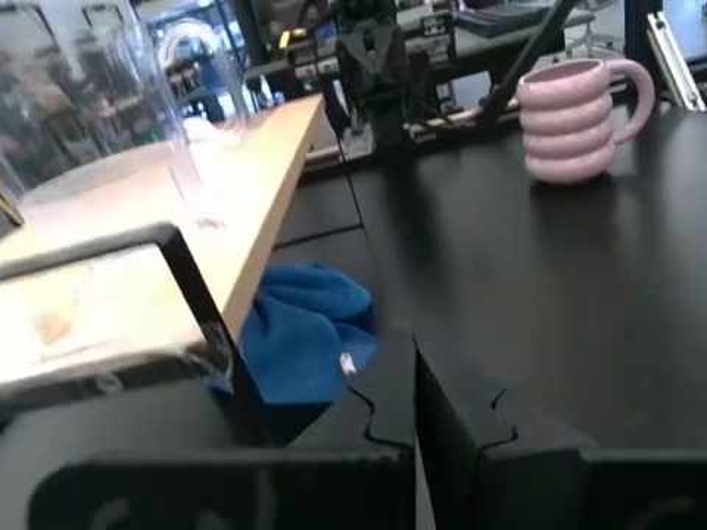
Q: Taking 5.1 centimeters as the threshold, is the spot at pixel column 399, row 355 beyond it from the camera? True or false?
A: true
